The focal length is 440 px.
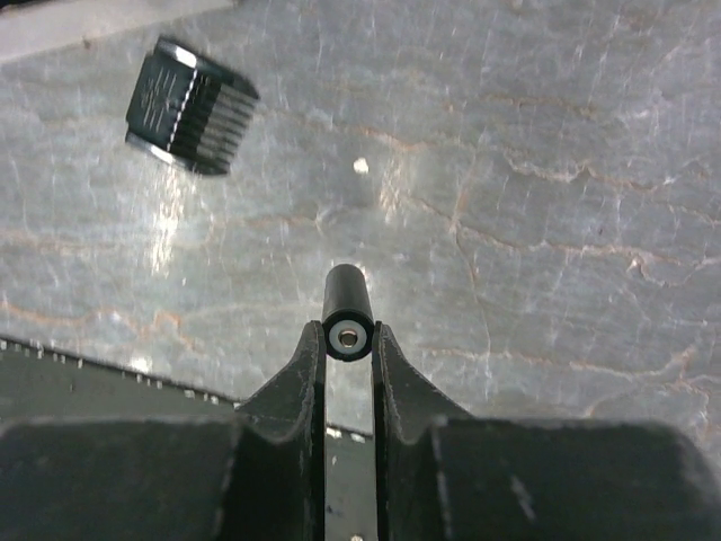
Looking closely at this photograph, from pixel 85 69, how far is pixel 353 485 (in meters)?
0.272

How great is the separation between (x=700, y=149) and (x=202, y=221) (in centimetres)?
25.2

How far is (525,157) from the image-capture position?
0.216 meters

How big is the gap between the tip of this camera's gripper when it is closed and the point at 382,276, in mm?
89

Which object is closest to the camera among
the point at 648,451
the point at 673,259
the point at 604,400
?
the point at 648,451

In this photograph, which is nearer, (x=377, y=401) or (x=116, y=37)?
(x=377, y=401)

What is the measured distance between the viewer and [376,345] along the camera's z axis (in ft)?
0.394

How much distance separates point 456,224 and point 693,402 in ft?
0.652

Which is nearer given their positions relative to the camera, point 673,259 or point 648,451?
point 648,451

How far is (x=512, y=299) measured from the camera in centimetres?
24.3

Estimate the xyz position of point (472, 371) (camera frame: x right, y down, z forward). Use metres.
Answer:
(0.067, 0.058, 0.258)

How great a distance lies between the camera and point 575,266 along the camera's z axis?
0.238 m

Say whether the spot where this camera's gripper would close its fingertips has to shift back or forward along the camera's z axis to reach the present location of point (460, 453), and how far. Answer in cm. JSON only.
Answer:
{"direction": "back", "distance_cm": 11.7}

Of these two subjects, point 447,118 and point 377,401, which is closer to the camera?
point 377,401

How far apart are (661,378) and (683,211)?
0.105 metres

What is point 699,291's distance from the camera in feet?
0.808

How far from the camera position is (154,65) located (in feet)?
0.617

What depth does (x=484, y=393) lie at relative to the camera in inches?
10.40

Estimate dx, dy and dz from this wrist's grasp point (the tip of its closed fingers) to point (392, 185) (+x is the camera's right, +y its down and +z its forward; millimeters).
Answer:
(19, -63, 70)

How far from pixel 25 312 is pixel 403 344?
0.676 ft

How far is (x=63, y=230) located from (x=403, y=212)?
0.563 ft

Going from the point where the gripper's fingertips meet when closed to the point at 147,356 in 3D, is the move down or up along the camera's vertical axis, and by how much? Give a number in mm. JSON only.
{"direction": "down", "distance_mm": 27}

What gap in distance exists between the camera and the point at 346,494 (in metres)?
0.285

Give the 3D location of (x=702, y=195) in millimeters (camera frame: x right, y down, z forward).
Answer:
(179, -40, 227)

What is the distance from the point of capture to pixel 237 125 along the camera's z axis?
0.669 ft

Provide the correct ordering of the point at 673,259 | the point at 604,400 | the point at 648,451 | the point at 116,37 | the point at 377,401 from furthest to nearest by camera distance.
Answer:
the point at 604,400
the point at 673,259
the point at 116,37
the point at 377,401
the point at 648,451

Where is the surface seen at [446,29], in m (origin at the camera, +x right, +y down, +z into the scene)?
(0.039, -0.108, 0.195)
